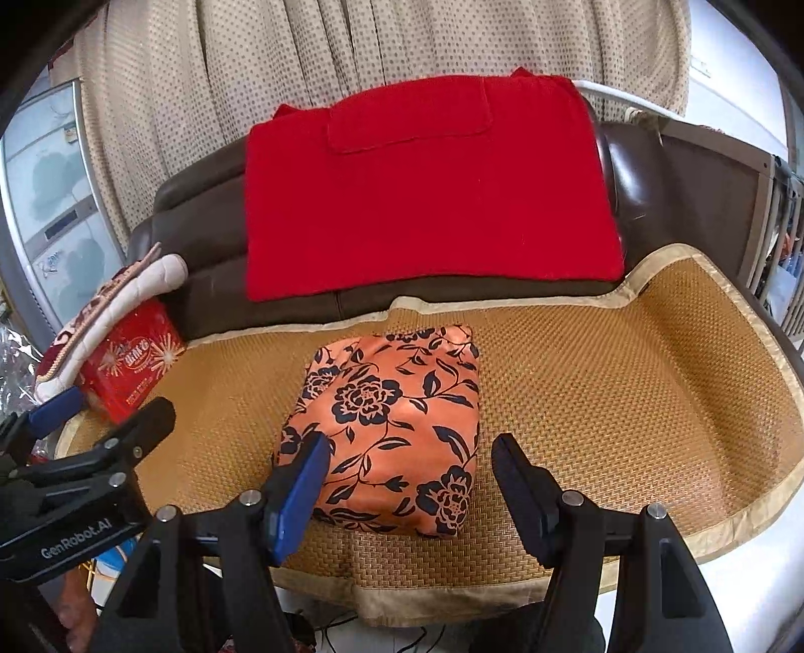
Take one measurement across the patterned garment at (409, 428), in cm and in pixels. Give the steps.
Real size ≈ 21.0 cm
Opposite edges: (287, 420), (478, 433)
Size in pixels = √((478 − 287)² + (433 − 420)²) = 191 px
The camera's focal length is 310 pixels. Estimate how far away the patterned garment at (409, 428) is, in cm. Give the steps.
Distance = focal length × real size / size in pixels = 310 × 21.0 / 191 = 34.1 cm
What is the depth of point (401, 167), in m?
0.603
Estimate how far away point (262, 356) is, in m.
0.612
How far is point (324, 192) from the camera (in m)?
0.633
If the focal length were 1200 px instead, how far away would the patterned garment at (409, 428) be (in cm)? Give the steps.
Distance = focal length × real size / size in pixels = 1200 × 21.0 / 191 = 131.9 cm
